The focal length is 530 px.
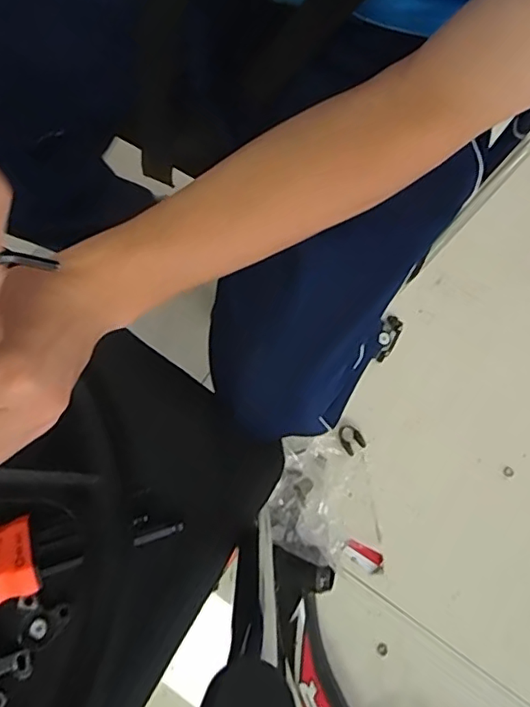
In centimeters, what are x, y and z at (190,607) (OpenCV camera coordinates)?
(-6.1, 20.1, 45.8)

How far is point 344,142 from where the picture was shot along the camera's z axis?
0.293 metres

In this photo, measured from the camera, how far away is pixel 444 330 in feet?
3.080

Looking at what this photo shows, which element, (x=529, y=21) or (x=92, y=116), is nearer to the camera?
(x=529, y=21)

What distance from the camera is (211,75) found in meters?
0.416

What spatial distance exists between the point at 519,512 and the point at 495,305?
13.71 inches

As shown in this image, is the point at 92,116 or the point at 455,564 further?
the point at 455,564

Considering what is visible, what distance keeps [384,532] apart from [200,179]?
74.6 centimetres

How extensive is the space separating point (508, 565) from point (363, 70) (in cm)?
85.8

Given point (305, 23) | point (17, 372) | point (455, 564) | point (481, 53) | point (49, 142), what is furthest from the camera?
point (455, 564)

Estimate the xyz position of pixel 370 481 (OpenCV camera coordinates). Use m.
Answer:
(0.170, 0.202, 0.904)

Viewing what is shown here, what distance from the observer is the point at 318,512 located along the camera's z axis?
2.882 ft

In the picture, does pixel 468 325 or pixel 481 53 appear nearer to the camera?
pixel 481 53

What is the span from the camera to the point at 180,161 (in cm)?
46.4

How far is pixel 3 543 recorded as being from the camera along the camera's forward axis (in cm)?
39.9

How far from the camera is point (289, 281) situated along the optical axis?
37.0 cm

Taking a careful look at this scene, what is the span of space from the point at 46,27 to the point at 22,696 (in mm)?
495

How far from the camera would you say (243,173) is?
0.295 m

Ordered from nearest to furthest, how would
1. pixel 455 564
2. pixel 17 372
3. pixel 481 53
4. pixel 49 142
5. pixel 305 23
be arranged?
1. pixel 17 372
2. pixel 481 53
3. pixel 305 23
4. pixel 49 142
5. pixel 455 564

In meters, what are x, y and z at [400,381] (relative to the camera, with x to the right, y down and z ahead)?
(0.232, 0.043, 0.933)

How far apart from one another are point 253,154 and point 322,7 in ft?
0.491

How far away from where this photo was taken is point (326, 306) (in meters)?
0.375

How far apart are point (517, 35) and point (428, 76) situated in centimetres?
4.8
